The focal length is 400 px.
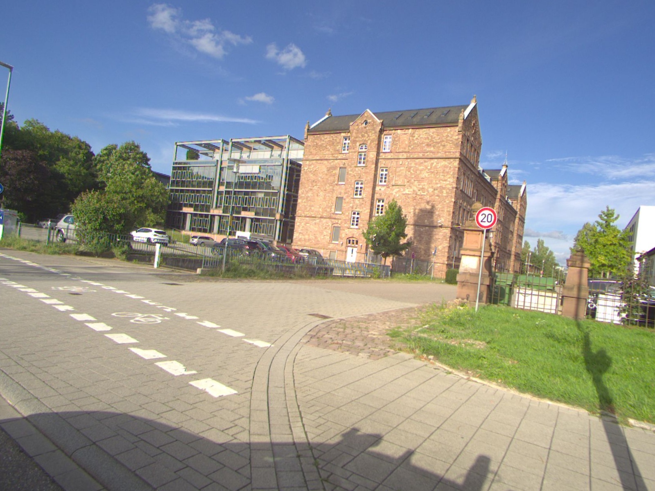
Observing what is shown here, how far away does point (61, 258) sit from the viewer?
16.5 metres

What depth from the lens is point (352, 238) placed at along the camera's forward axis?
51.4 metres

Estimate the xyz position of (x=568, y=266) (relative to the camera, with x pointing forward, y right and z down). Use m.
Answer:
(12.14, 7.55, 0.63)

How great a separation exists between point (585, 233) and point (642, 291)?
25.6 metres

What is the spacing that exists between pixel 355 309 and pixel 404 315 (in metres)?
1.40

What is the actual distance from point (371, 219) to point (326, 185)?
14610 millimetres

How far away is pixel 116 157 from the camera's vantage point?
6884 centimetres

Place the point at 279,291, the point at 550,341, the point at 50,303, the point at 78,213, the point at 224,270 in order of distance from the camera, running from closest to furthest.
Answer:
the point at 50,303, the point at 550,341, the point at 279,291, the point at 224,270, the point at 78,213

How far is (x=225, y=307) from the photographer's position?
8955 millimetres

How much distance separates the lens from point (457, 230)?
46696 mm

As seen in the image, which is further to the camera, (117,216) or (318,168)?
(318,168)

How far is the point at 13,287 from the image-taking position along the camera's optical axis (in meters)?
8.61

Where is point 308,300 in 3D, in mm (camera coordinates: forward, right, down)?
(12018, -536, 1559)

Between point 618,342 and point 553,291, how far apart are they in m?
4.95

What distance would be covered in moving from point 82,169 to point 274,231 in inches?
1204

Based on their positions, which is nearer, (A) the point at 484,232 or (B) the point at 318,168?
(A) the point at 484,232

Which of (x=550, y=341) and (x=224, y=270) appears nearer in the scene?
(x=550, y=341)

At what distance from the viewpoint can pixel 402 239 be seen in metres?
47.9

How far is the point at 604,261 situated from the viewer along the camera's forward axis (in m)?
22.0

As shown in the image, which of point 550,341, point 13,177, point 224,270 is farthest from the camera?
point 13,177

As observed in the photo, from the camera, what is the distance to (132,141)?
71835mm

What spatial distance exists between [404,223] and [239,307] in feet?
106

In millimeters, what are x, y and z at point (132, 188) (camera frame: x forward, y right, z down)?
(63725, -29332, -8379)
